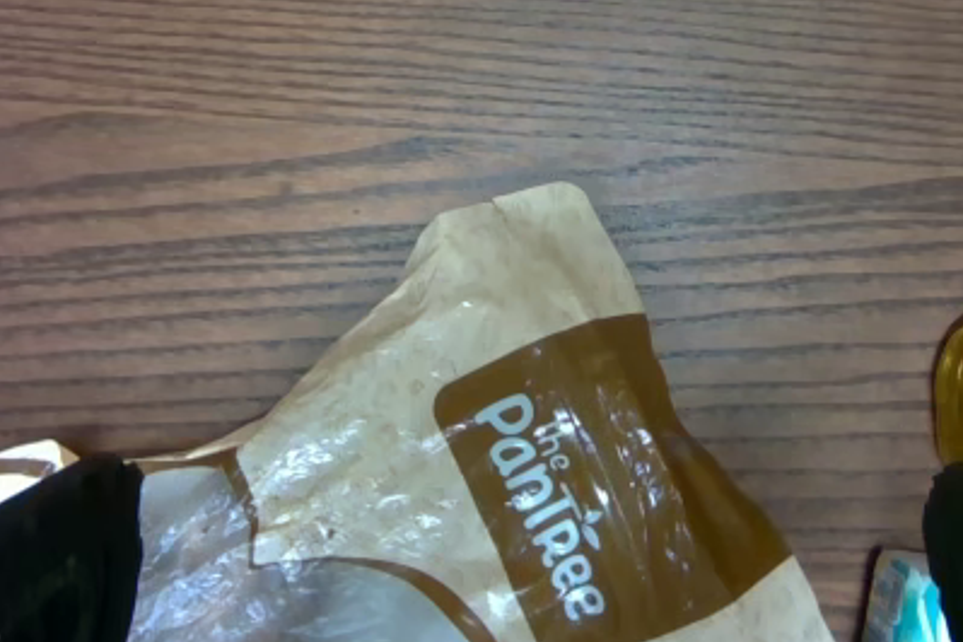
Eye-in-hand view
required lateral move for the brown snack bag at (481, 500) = left
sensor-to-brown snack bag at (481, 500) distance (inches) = 7.0
